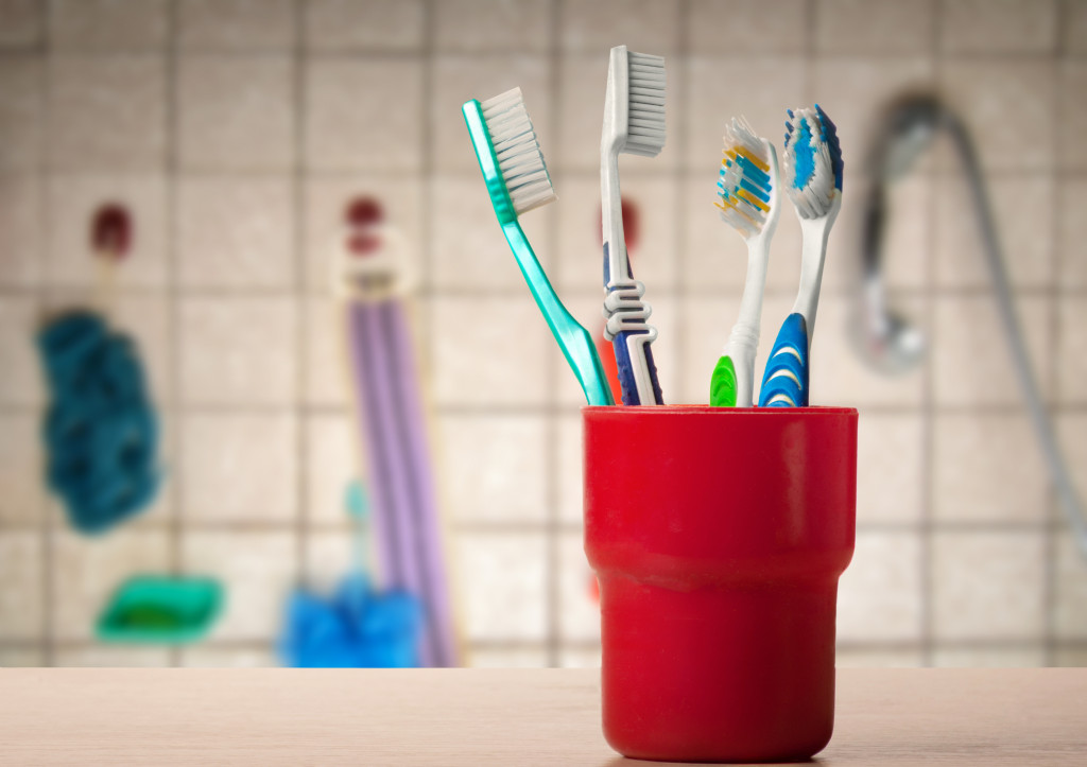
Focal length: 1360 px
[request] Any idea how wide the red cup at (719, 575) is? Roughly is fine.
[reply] 64 millimetres
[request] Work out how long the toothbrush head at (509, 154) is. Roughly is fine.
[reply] 33 millimetres
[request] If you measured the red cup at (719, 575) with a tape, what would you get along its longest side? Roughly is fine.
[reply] 94 millimetres
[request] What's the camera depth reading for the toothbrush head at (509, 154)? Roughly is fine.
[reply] 383 millimetres
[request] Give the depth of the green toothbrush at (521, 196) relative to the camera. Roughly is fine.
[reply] 384 millimetres
